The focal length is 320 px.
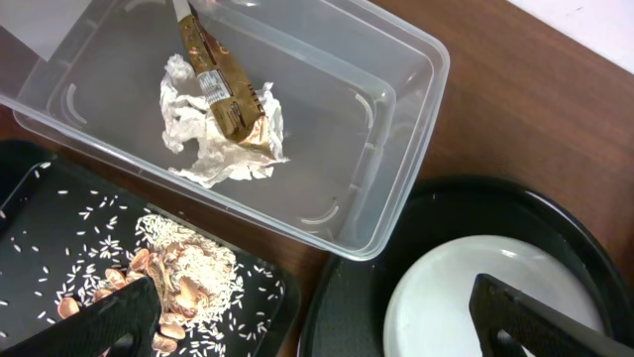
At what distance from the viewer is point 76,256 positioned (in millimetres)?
270

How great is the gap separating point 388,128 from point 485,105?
139 mm

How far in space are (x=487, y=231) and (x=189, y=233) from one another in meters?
0.305

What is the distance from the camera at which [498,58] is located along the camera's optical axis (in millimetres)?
399

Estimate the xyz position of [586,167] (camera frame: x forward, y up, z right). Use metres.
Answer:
(0.392, 0.015, 0.331)

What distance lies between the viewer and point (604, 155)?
40.1 centimetres

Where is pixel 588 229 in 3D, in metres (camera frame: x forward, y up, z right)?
(0.375, -0.059, 0.319)

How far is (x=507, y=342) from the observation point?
0.082 meters

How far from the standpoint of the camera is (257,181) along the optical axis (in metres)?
0.310

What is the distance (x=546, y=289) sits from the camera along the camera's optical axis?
343mm

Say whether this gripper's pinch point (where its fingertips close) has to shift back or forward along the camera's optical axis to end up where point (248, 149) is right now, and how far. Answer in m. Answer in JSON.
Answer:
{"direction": "forward", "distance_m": 0.173}

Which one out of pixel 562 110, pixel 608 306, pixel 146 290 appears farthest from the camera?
pixel 562 110

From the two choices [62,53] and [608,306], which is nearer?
[62,53]

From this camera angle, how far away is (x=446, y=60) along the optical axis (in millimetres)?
253

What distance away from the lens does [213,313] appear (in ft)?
0.922

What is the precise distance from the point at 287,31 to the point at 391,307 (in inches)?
11.78

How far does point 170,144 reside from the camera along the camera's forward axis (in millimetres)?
292

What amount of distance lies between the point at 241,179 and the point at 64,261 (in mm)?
161

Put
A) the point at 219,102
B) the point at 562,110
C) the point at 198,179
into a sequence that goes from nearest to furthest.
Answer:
the point at 198,179 → the point at 219,102 → the point at 562,110

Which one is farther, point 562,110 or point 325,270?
point 562,110

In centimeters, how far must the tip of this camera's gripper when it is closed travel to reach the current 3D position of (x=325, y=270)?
21.7

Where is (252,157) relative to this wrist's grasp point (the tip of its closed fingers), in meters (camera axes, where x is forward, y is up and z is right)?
(0.172, 0.052, -0.054)

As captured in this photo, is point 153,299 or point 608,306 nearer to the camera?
point 153,299

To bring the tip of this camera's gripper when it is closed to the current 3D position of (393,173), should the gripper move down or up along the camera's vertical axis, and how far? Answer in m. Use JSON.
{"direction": "up", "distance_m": 0.039}

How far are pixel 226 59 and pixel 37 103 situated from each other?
17.4cm

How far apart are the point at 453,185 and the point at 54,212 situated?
1.235 feet

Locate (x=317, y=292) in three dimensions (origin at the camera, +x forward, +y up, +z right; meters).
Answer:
(0.301, -0.105, -0.001)
